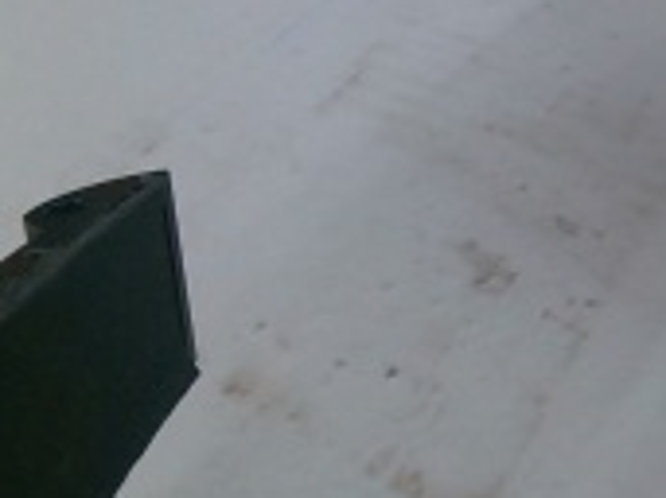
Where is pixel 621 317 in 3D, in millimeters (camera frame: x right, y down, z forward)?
(80, 19, 227)

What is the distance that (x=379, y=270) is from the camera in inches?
9.65

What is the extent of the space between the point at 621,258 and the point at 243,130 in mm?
132

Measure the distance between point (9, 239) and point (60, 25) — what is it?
113 millimetres

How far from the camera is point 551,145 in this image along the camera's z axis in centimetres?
27.9

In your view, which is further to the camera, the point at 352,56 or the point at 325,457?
the point at 352,56

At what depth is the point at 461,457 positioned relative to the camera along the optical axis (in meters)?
0.20

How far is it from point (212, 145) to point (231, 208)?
3.1cm

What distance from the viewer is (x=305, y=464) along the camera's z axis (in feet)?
0.67

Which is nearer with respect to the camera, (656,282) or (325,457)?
(325,457)

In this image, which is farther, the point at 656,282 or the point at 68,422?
the point at 656,282

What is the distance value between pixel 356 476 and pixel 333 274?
63 millimetres

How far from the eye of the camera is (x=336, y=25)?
1.094 feet

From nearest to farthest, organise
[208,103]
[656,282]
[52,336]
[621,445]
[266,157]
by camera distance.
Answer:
[52,336]
[621,445]
[656,282]
[266,157]
[208,103]

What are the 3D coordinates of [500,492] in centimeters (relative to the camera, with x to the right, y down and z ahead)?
(3.9, 5.6, 19.6)

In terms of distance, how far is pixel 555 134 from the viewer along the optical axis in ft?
0.93

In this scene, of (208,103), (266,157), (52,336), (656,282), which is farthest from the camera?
(208,103)

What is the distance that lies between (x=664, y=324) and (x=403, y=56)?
148 millimetres

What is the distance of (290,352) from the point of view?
0.23 metres

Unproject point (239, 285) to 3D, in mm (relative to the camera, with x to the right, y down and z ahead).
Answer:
(-24, 10, 245)

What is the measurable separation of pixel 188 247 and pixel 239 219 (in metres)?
0.02

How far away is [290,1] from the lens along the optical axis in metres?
0.35

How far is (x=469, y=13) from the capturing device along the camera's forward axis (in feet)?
1.11
